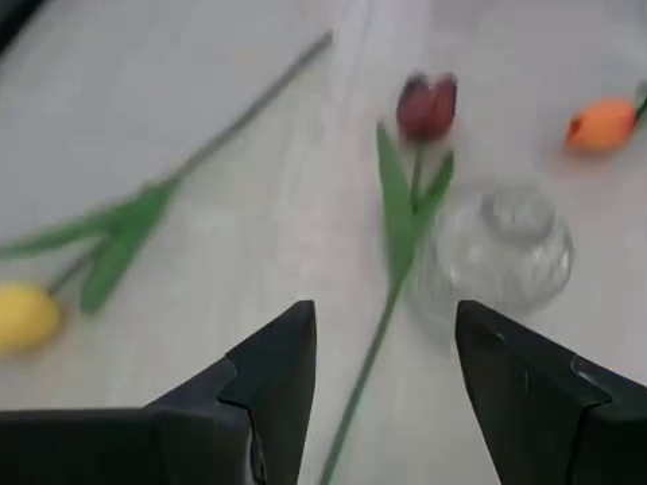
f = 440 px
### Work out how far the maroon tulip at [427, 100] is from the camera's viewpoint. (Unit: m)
0.287 metres

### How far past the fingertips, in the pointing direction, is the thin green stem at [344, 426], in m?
0.088 metres

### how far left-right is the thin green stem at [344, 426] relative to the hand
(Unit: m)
0.012 metres left

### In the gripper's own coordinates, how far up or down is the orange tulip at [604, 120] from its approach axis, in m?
0.036 metres up

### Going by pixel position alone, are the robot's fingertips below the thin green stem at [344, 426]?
no

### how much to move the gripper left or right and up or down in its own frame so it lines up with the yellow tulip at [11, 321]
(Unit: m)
0.183 metres left and 0.056 metres down

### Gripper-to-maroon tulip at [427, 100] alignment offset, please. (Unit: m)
0.043 metres right and 0.048 metres up

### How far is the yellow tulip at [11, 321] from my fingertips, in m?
0.215 metres

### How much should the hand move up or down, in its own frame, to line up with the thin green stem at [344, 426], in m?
0.112 metres down

